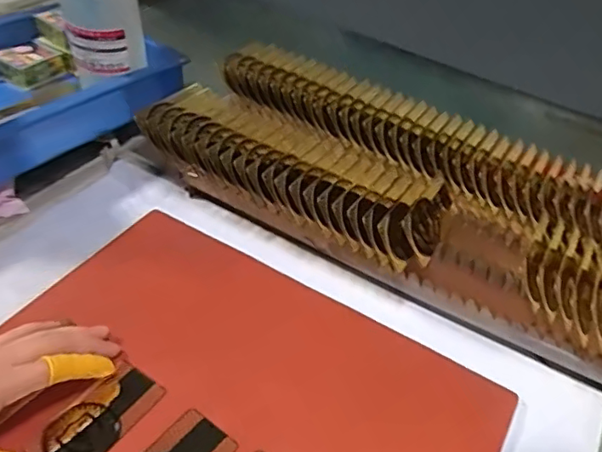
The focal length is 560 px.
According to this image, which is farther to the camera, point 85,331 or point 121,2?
point 121,2

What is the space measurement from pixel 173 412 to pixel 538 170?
1.304 feet

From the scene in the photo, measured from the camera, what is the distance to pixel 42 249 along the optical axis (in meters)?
0.57

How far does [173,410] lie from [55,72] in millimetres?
542

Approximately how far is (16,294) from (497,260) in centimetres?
44.2

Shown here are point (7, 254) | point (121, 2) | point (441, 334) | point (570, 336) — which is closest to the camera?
point (570, 336)

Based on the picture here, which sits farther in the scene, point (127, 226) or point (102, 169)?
point (102, 169)

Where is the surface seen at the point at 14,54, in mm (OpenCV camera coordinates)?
(-374, -227, 783)

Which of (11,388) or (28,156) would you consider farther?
(28,156)

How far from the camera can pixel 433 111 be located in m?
0.61

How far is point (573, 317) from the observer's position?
1.419ft

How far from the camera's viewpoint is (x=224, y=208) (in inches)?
25.02

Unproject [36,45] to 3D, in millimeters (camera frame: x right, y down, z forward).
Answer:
(-350, -243, 794)

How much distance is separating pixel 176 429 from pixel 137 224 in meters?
0.24

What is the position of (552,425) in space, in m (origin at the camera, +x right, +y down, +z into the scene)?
(0.211, 0.167, 0.451)

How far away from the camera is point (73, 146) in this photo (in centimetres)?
67.7

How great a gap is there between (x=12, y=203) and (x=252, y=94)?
279 millimetres

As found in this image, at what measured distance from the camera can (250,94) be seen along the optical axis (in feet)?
2.18

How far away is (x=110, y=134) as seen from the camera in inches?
27.91

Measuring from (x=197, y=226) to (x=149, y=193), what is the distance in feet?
0.29

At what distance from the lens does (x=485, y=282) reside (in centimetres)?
47.5

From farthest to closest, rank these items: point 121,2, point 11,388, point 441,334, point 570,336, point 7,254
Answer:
1. point 121,2
2. point 7,254
3. point 441,334
4. point 570,336
5. point 11,388

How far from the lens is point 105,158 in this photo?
0.70m
